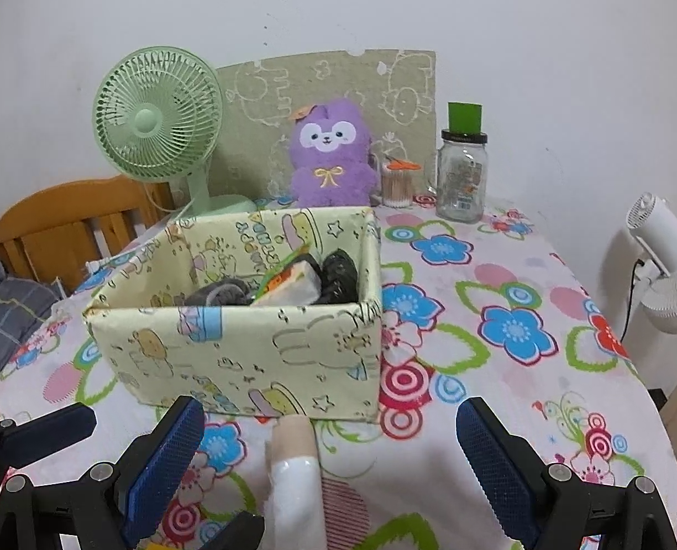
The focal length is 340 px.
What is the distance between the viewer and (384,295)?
345 mm

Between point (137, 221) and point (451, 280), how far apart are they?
28.50 inches

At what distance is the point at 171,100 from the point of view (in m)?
0.38

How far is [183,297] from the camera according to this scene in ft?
1.01

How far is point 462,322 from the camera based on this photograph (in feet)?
0.98

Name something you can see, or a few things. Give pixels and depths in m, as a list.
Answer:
- toothpick jar [399,183]: 0.553 m
- green desk fan [161,122]: 0.393 m
- pale yellow fabric box [244,349]: 0.179 m
- wooden chair [56,233]: 0.730 m
- green lid [465,119]: 0.436 m
- purple plush toy [330,156]: 0.507 m

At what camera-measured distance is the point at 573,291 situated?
33.3 centimetres

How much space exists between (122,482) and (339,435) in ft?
0.55

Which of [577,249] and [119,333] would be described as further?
[577,249]

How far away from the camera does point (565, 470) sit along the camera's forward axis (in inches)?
2.41

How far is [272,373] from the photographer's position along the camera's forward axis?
0.624ft

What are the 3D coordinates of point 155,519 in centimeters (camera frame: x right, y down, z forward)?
(-4.7, 6.1, 6.0)

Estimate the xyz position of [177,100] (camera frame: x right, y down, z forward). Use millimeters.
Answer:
(-216, -244, 385)

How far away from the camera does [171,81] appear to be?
0.37 m

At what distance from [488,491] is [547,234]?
70.1cm

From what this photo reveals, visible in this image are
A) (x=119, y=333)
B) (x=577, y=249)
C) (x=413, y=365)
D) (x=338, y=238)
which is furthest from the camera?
(x=577, y=249)

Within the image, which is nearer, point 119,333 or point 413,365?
point 119,333

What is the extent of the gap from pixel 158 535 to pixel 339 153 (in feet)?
1.70
